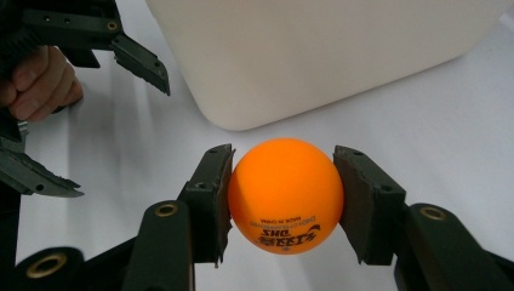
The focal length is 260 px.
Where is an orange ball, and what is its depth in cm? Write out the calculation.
Pixel: (286, 194)
Endpoints: (245, 236), (325, 156)
Apparent size = √((325 − 245)² + (236 − 156)²) = 113 px
Real size ≈ 3.6 cm
Distance = focal length × real size / apparent size = 260 × 3.6 / 113 = 8.3 cm
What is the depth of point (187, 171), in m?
0.201
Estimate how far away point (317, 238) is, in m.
0.081
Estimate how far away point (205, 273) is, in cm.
16.5
